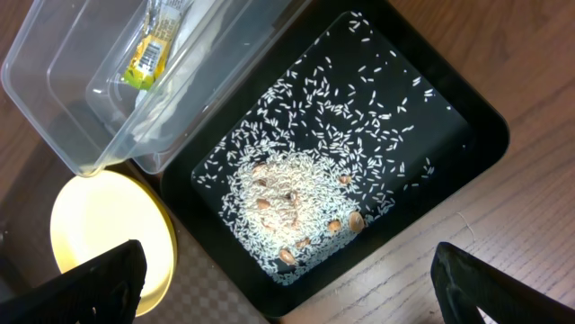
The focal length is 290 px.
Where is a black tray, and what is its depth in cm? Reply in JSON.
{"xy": [472, 149], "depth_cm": 24.9}
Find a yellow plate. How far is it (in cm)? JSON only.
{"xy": [106, 211], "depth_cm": 36.6}
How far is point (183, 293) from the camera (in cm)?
35.2
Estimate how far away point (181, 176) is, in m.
0.33
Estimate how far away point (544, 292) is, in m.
0.25
